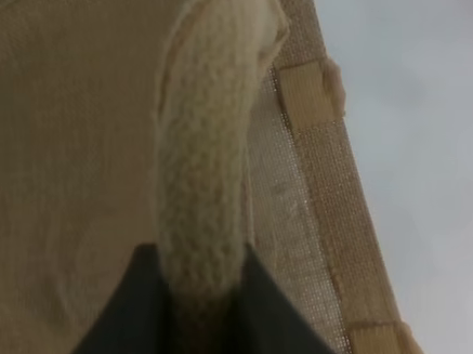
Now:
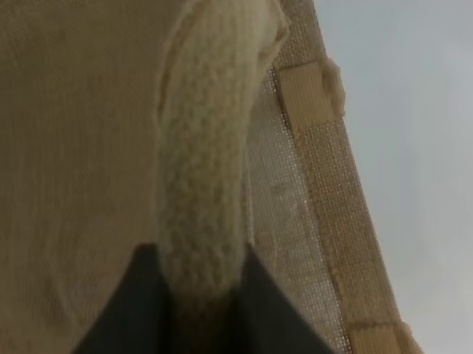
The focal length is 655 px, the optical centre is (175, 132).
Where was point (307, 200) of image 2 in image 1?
[308, 201]
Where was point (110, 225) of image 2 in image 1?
[110, 225]
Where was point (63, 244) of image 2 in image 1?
[63, 244]
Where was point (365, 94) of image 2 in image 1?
[366, 94]
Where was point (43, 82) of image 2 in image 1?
[44, 82]
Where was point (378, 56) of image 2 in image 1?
[379, 56]
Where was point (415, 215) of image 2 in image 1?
[415, 216]
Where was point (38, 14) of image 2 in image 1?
[38, 14]
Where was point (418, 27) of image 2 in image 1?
[419, 27]
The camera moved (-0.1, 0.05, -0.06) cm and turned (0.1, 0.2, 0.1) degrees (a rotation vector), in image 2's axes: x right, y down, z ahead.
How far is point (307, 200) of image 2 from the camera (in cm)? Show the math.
In image 1: (308, 201)
Lens distortion: small
Without the rotation = (308, 201) rotated by (-0.1, -0.2, -0.1) degrees = (306, 202)
Parallax in y = 202 - 200 = 2 px, too small to triangulate
Depth by eye ≈ 38.1 cm
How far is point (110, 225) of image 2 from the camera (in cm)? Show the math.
In image 1: (110, 225)
Lens distortion: small
Without the rotation = (110, 225) rotated by (-0.1, -0.2, -0.1) degrees = (108, 226)
Parallax in x = 108 - 110 = -2 px, too small to triangulate
Depth by eye ≈ 38.3 cm
